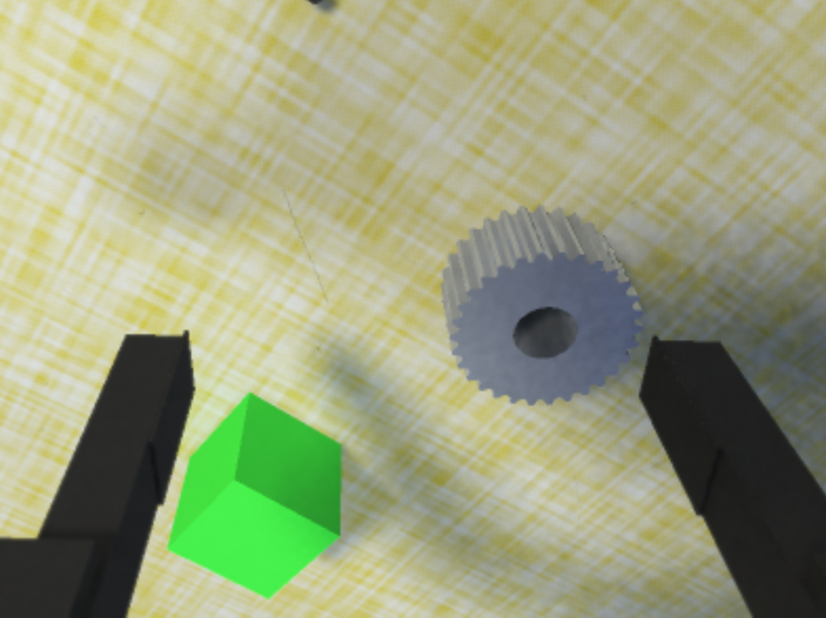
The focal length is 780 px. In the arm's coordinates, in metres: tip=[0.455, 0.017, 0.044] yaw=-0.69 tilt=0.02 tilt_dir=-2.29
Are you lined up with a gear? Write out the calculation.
Gear: pixel (524, 280)
Spot straight below the gripper: (400, 215)
Error right in the image: about 0.022 m
Error up in the image: about -0.004 m
Image right, in the arm's axes = (cos(yaw), sin(yaw)) = (cos(-0.69), sin(-0.69)) = (0.771, -0.637)
Image up, in the arm's axes = (-sin(yaw), cos(yaw)) = (0.637, 0.771)
Move = error right * image right + error up * image up = 0.022 * (0.771, -0.637) + (-0.004) * (0.637, 0.771) = (0.014, -0.017) m
Goal = tip + move = (0.455, 0.017) + (0.014, -0.017) = (0.469, 0.000) m
Length of the move = sqrt(0.014^2 + (-0.017)^2) = 0.022 m
Lined up (within 0.02 m)? 0.022 >= 0.02, so no
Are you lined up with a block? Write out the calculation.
Block: pixel (259, 499)
Spot straight below the gripper: (400, 215)
Error right in the image: about -0.028 m
Error up in the image: about -0.052 m
Image right, in the arm's axes = (cos(yaw), sin(yaw)) = (cos(-0.69), sin(-0.69)) = (0.771, -0.637)
Image up, in the arm's axes = (-sin(yaw), cos(yaw)) = (0.637, 0.771)
Move = error right * image right + error up * image up = -0.028 * (0.771, -0.637) + (-0.052) * (0.637, 0.771) = (-0.055, -0.022) m
Goal = tip + move = (0.455, 0.017) + (-0.055, -0.022) = (0.400, -0.005) m
Length of the move = sqrt((-0.055)^2 + (-0.022)^2) = 0.059 m
Lined up (within 0.02 m)? 0.059 >= 0.02, so no
